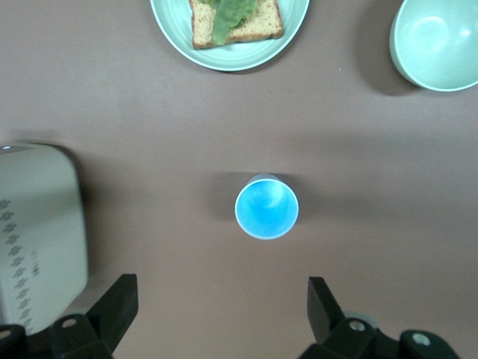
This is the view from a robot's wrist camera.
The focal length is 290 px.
Question: How far off is the plate @ (173, 14) from the fingertips in each gripper direction in centimetres? Return JSON. Count right and down and forward as positive.
Answer: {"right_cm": -8, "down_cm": -26, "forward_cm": 23}

Question: What is the distance that the fingertips are from the pale green bowl @ (434, 34) in centimetres? Return JSON.
Answer: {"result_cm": 41}

Question: Along the gripper's pointing direction, how far is the fingertip plane from the blue cup @ (266, 203) in centimetres? Return JSON.
Answer: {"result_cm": 27}

Question: Distance and direction, both horizontal and vertical, from the gripper's aim to the blue cup @ (266, 203) in centimetres? Return JSON. Use signs: + is right and down.
Answer: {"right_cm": 5, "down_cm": -1}

